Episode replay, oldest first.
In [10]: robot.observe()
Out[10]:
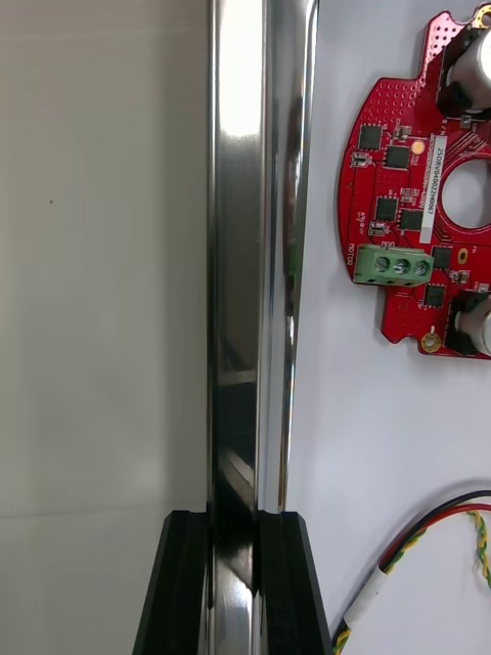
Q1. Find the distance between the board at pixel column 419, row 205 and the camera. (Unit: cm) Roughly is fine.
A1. ~12 centimetres

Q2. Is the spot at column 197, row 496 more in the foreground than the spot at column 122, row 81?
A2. no

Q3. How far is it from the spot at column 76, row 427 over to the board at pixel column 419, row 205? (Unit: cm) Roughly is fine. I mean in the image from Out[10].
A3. ~12 centimetres

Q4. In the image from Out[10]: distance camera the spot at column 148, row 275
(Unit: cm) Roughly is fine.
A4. ~11 centimetres

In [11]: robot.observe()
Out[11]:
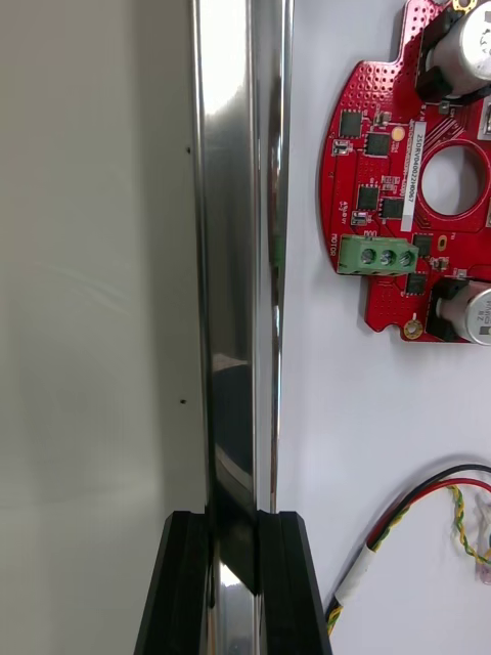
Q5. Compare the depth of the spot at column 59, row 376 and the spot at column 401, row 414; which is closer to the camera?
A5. the spot at column 59, row 376

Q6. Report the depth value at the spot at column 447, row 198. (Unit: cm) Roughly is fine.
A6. ~12 centimetres

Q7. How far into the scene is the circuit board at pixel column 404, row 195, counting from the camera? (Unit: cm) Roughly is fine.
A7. ~11 centimetres

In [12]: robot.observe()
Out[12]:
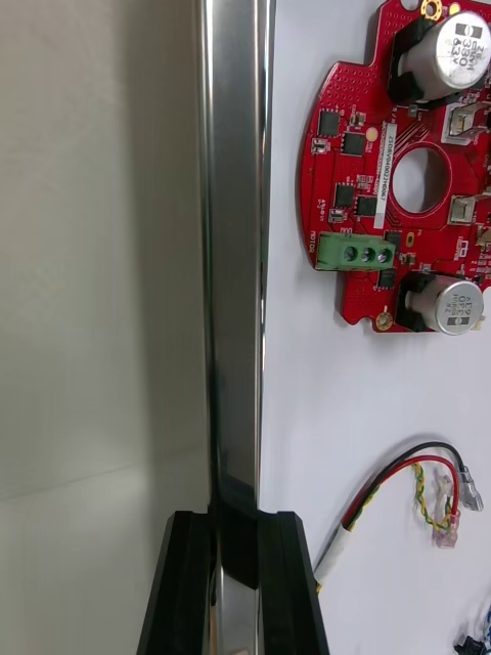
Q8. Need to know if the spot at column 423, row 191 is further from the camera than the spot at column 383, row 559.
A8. no

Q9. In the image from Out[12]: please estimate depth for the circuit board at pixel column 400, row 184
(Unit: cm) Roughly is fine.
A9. ~15 centimetres

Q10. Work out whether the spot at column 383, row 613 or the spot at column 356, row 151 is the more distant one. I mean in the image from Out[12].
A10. the spot at column 383, row 613

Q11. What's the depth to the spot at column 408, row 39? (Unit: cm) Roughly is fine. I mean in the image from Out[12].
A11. ~13 centimetres

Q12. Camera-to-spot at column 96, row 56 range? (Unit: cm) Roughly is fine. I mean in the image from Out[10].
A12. ~10 centimetres

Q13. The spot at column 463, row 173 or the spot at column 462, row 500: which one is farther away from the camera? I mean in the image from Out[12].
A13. the spot at column 462, row 500

